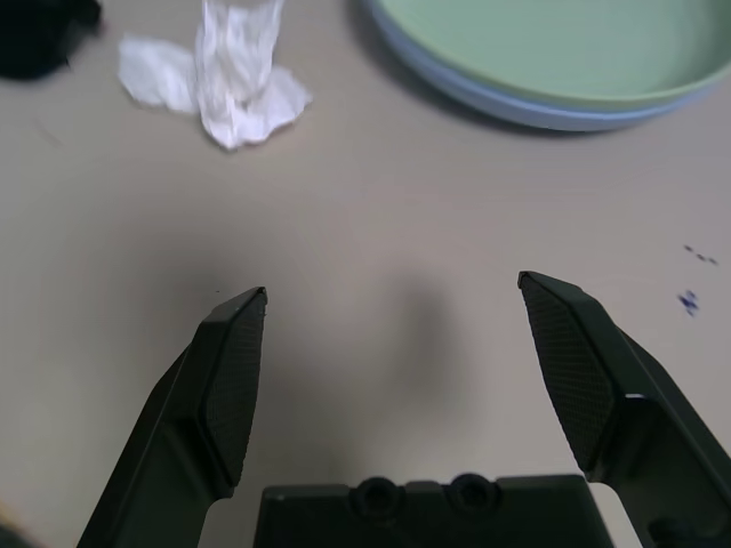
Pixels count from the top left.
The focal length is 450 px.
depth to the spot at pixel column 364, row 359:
16.7 cm
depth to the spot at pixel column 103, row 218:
18.2 cm
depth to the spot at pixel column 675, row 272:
19.9 cm
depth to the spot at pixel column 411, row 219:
19.6 cm
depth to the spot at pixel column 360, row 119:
21.9 cm
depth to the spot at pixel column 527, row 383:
16.9 cm
